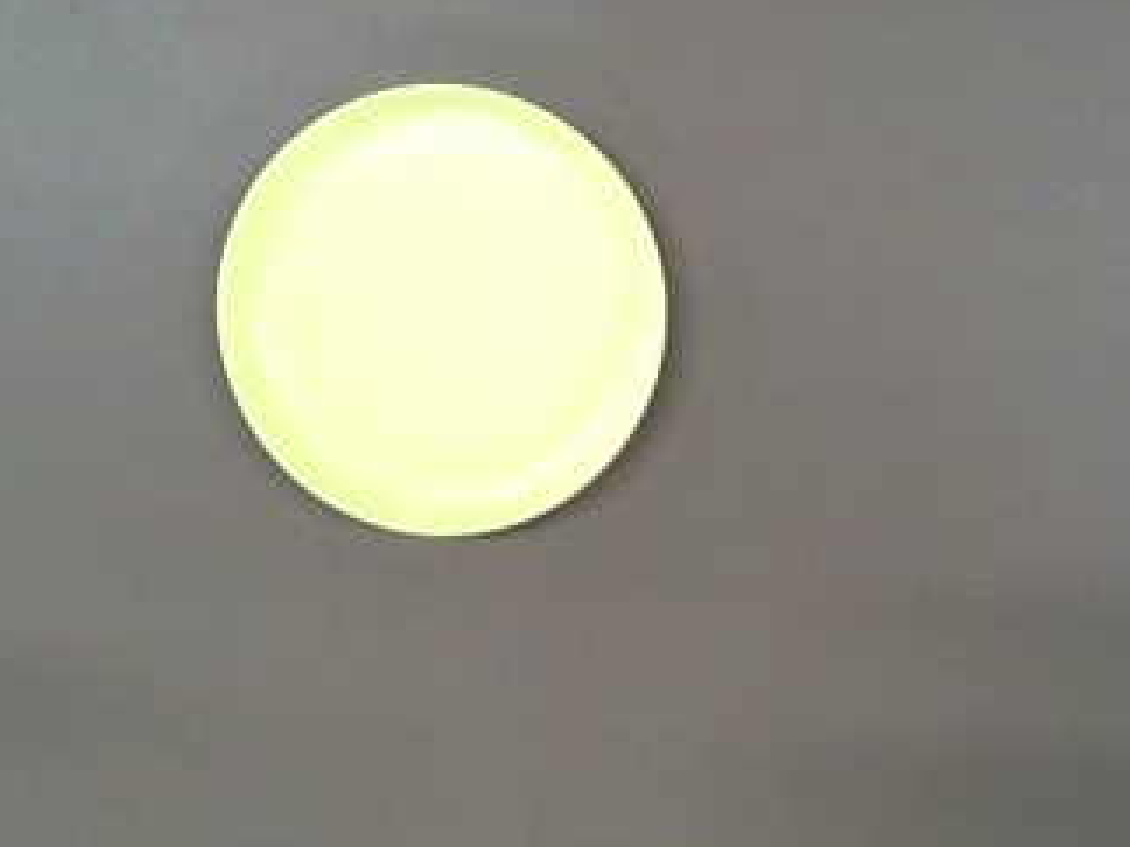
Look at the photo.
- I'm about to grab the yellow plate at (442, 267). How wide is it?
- 18.4 cm.
